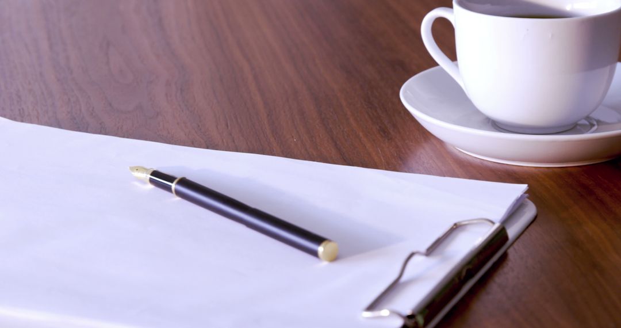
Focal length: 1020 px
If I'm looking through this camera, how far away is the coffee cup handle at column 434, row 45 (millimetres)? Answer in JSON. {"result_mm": 600}
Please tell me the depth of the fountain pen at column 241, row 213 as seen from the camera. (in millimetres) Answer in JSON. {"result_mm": 492}
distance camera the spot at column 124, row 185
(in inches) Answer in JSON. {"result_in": 21.1}
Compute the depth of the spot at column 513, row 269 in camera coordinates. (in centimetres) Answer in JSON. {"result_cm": 46.6}
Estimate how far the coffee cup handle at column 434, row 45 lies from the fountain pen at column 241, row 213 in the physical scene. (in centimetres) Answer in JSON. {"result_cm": 17.8}
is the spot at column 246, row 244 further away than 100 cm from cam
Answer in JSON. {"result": false}
